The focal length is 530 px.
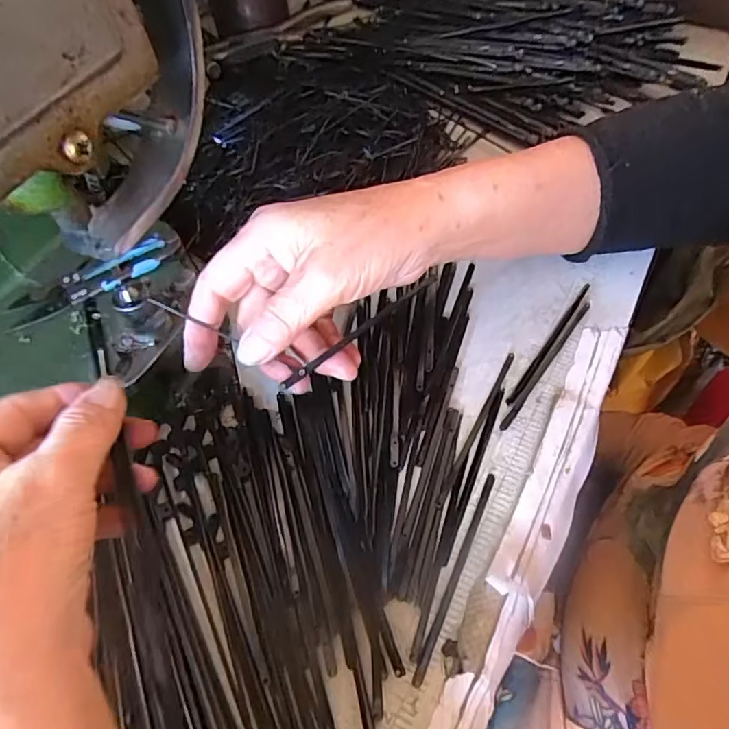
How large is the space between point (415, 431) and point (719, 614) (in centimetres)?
15.2

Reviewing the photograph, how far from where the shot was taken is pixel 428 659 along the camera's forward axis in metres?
0.21

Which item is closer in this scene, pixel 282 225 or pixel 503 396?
pixel 282 225

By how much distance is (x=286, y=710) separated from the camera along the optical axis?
0.21 m

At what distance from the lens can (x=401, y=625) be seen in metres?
0.22

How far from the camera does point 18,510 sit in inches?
6.45

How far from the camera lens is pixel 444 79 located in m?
0.43

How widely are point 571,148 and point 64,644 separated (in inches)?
11.75

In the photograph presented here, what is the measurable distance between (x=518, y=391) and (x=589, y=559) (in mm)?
136

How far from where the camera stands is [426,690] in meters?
0.21

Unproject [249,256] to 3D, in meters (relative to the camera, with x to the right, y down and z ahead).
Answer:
(-0.052, -0.049, 0.252)

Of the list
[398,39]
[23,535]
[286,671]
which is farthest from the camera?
[398,39]

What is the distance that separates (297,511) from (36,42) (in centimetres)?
19.5

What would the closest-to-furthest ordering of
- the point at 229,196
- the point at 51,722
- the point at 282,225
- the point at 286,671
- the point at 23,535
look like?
the point at 51,722
the point at 23,535
the point at 286,671
the point at 282,225
the point at 229,196

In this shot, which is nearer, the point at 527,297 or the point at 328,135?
the point at 527,297

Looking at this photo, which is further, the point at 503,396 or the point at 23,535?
the point at 503,396

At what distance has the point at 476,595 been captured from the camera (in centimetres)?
22.5

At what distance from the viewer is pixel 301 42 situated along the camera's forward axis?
471mm

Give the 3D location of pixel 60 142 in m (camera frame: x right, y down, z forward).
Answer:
(-0.096, -0.070, 0.180)

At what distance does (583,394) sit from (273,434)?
167mm

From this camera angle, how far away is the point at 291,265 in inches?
9.90

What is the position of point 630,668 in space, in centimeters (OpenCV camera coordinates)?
(14.4, 16.5, 26.7)

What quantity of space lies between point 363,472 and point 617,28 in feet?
1.35
